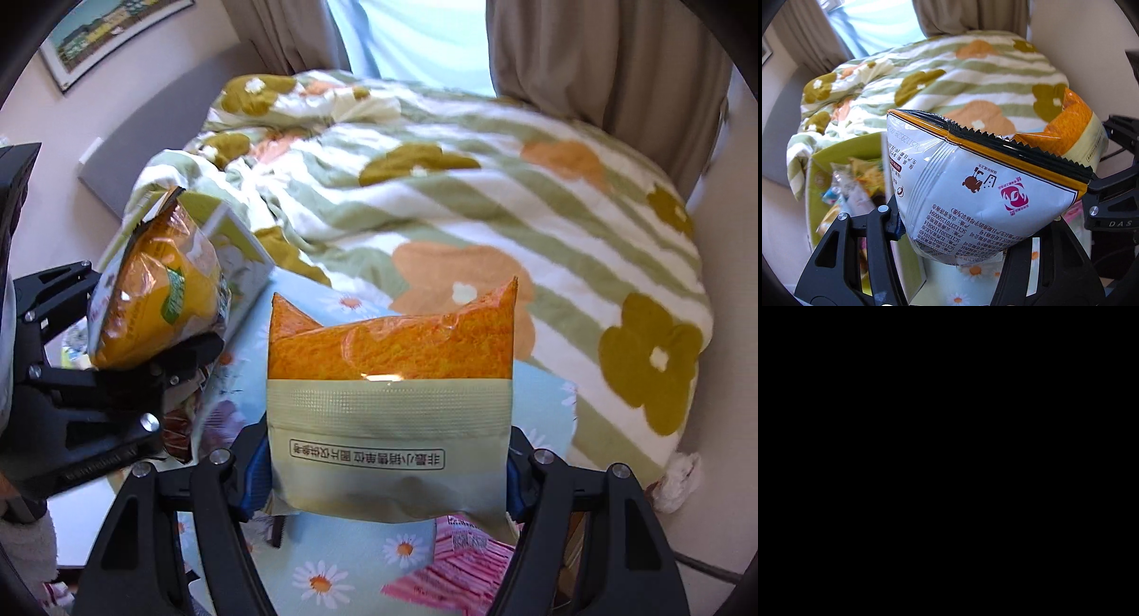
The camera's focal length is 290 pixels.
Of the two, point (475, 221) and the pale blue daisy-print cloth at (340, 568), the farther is point (475, 221).
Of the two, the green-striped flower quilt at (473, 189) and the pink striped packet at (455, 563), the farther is the green-striped flower quilt.
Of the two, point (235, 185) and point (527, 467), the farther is point (235, 185).
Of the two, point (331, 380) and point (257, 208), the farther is point (257, 208).
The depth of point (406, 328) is 9 centimetres.
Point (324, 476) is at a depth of 8 centimetres.
